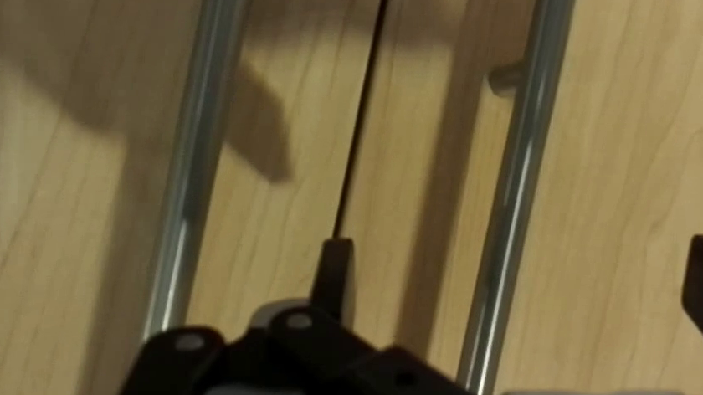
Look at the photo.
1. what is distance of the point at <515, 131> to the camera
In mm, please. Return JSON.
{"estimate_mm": 177}
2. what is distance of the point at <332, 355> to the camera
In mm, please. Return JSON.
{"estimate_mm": 104}
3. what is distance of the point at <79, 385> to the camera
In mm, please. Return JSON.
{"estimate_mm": 189}
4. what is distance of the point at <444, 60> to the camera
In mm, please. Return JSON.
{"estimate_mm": 204}
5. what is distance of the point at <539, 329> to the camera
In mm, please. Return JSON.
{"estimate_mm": 214}
